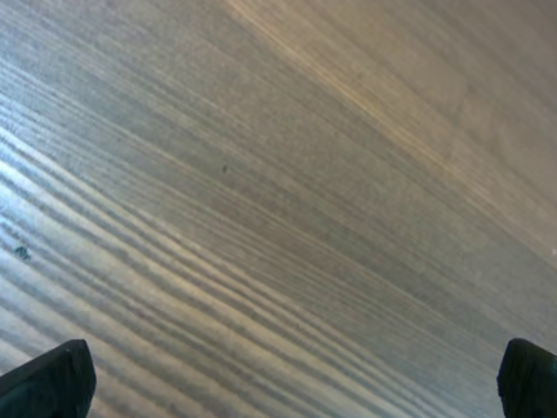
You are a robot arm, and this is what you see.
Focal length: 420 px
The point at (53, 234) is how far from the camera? Depth: 15.1 cm.
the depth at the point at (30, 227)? Roughly 14.9 cm.
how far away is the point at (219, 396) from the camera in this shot I'd estimate 15.5 cm.
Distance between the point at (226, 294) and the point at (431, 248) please approx 12.1 cm
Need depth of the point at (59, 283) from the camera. 14.6 cm from the camera.
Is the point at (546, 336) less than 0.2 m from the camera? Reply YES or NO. NO
